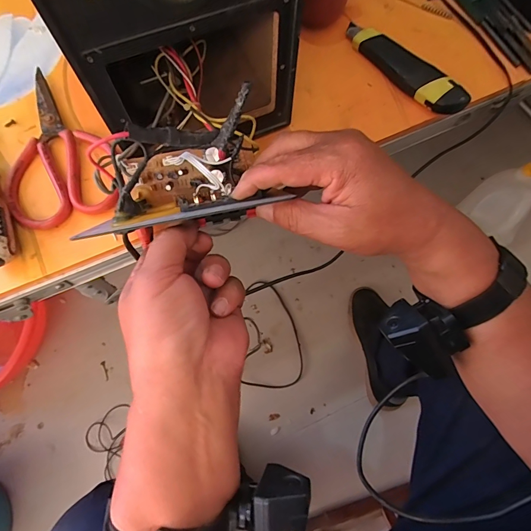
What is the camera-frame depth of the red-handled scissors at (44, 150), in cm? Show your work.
Edges: (38, 67), (37, 230)
True size parallel to the image plane ≈ 16.2 cm
Size in pixels = sqrt((38 - 37)^2 + (230 - 67)^2) = 163 px
Focal length ≈ 350 px
Depth = focal length * true size / size in pixels = 350 * 16.2 / 163 = 34.8 cm
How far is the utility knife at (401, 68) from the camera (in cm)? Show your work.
Edges: (347, 29), (462, 110)
True size parallel to the image plane ≈ 15.4 cm
Size in pixels = sqrt((462 - 347)^2 + (110 - 29)^2) = 141 px
Depth = focal length * true size / size in pixels = 350 * 15.4 / 141 = 38.2 cm
